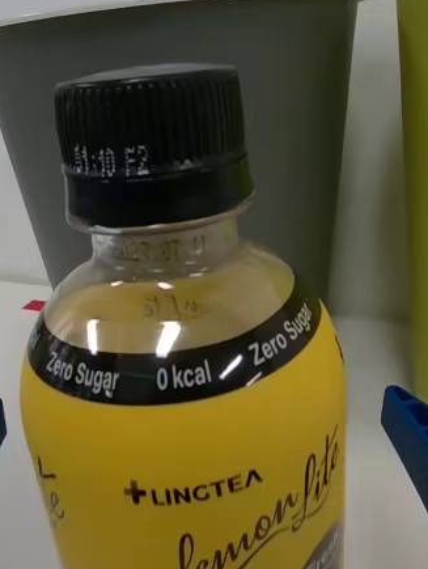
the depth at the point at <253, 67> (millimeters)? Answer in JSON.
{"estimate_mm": 197}
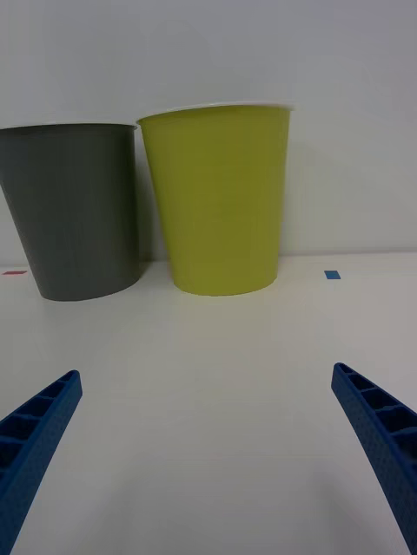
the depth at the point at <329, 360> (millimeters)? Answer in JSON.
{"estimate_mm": 300}
